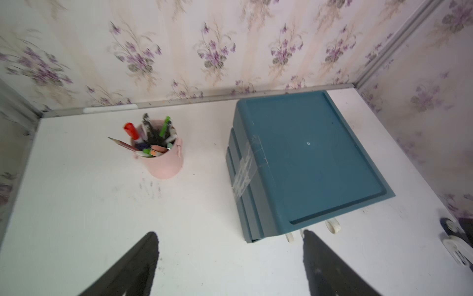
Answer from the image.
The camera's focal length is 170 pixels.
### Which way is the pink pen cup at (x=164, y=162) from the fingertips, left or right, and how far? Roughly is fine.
That's 6 in left.

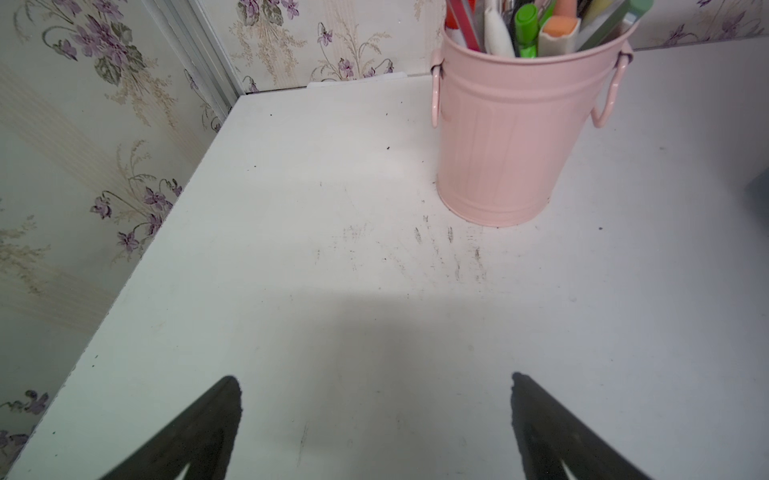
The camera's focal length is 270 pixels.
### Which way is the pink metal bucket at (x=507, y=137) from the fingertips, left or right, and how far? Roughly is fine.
That's 3 in right.

